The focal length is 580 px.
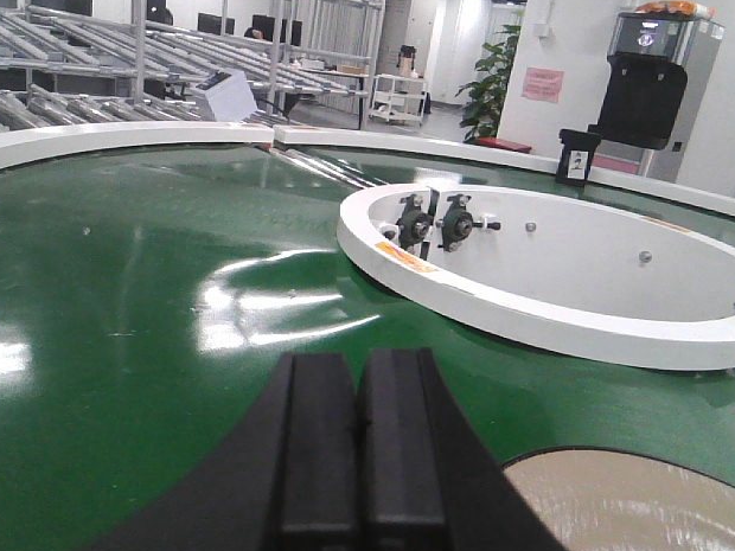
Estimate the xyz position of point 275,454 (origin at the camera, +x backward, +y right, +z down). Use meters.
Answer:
(-0.087, -0.013, 0.026)

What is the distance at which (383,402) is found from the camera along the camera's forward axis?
99mm

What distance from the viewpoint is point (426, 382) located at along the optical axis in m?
0.106

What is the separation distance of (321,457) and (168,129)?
1.164 metres

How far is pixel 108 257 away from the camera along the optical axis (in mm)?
595

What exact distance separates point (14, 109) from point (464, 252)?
108.4cm

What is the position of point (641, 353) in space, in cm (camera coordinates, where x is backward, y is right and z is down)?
(-54.7, 24.9, 7.1)

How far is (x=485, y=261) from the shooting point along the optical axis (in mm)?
1095

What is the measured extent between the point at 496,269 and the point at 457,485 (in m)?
1.050

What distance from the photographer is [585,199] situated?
4.326 ft

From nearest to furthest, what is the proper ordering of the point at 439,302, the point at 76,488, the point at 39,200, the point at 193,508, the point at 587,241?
the point at 193,508, the point at 76,488, the point at 439,302, the point at 39,200, the point at 587,241

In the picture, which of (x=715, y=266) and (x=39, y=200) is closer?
(x=39, y=200)

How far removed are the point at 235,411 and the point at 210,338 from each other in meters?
0.100

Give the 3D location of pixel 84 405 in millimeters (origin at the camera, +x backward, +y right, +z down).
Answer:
(-376, -180, 83)

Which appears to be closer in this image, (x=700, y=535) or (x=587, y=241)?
(x=700, y=535)

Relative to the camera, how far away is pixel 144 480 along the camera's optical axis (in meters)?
0.328

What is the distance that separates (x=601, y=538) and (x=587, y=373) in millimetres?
231

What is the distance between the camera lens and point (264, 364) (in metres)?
0.460

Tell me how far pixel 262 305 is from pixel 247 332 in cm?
5.8

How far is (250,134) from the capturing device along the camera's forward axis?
1.294 metres

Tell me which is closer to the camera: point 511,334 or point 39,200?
point 511,334

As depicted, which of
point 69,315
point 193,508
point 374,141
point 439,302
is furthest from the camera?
point 374,141

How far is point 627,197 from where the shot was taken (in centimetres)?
141.0
